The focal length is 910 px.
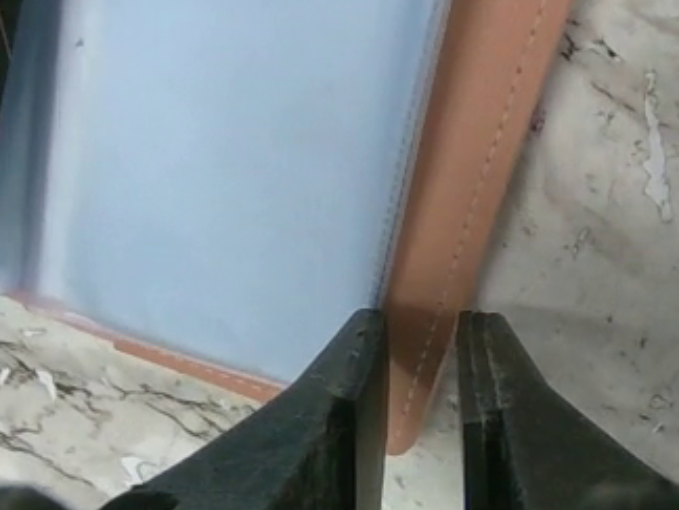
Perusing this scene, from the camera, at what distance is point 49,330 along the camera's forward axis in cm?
18.6

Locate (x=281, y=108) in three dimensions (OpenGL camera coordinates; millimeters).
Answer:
(-9, 23, -143)

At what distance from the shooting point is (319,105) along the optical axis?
141 mm

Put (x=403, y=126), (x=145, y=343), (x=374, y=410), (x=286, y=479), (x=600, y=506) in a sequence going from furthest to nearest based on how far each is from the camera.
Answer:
(x=145, y=343)
(x=403, y=126)
(x=374, y=410)
(x=286, y=479)
(x=600, y=506)

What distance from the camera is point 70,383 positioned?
0.19 metres

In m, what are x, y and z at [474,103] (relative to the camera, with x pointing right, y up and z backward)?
(0.021, 0.023, -0.135)

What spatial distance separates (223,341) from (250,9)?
0.06 meters

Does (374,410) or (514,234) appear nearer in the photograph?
(374,410)

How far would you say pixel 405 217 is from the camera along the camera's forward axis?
14.6 centimetres

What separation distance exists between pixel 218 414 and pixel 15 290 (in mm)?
44

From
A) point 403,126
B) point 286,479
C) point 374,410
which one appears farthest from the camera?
point 403,126

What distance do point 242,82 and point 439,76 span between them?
0.03 metres

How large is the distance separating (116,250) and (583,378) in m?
0.08

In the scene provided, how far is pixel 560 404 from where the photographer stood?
10.0 cm

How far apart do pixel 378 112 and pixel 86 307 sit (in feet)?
0.23

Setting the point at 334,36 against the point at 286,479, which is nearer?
the point at 286,479

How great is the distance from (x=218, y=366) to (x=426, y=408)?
38 millimetres

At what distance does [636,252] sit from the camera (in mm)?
141

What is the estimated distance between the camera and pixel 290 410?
102 millimetres

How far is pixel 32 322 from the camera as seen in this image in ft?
0.61

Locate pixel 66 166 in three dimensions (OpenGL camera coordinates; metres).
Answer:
(-0.045, 0.015, -0.159)

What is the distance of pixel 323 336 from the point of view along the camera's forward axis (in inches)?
6.23

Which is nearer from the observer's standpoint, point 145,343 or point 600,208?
point 600,208
